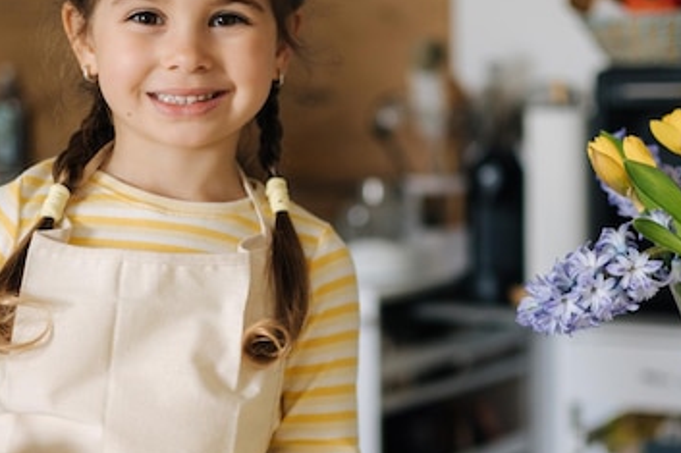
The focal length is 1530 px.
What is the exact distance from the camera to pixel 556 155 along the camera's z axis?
266cm

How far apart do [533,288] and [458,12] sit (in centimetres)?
214

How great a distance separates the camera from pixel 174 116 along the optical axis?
118 cm

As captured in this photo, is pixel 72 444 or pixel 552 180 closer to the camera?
pixel 72 444

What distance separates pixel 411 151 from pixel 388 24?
11.0 inches

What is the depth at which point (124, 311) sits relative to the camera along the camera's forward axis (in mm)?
1126

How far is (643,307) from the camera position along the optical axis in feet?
8.44

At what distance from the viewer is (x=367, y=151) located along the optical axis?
3.34 meters

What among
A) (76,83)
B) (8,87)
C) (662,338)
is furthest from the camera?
(8,87)

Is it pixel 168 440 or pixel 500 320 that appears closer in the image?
pixel 168 440

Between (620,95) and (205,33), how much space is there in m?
1.46

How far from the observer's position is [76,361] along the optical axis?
3.70 ft

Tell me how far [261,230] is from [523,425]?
1864 mm

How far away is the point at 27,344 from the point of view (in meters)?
1.14

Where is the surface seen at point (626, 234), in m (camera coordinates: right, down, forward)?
(0.21, 0.01, 1.11)

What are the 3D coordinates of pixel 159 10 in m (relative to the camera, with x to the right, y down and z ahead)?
(-0.14, -0.16, 1.18)

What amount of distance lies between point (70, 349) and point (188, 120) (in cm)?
20

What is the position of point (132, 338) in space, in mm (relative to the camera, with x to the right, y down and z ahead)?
(-151, 82, 1125)

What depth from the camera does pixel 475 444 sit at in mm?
2910

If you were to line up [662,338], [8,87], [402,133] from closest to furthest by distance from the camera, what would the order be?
[662,338] < [402,133] < [8,87]

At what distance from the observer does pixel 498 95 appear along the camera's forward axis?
3.10 metres

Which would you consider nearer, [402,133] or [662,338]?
[662,338]

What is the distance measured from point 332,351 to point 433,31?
2.06 meters
